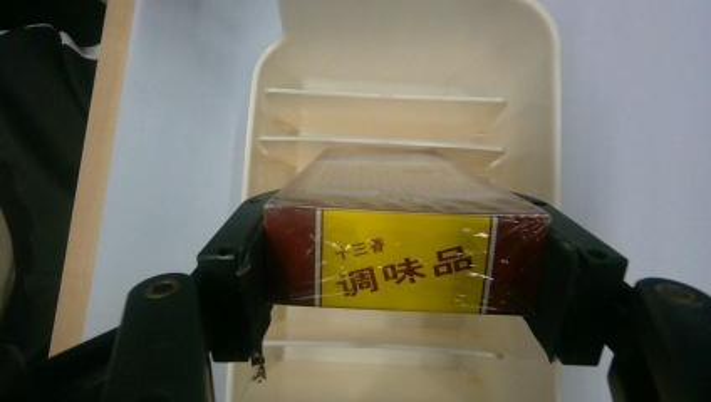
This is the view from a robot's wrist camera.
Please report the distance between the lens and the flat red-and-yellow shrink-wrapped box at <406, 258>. About 7.0 centimetres.
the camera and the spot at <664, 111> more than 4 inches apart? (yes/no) yes
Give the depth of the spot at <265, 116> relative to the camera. Looks like 20.6 centimetres.
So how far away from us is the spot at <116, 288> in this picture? About 24.0 centimetres from the camera.
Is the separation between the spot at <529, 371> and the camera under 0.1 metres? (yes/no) no
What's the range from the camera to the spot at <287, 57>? 20.7 centimetres from the camera.
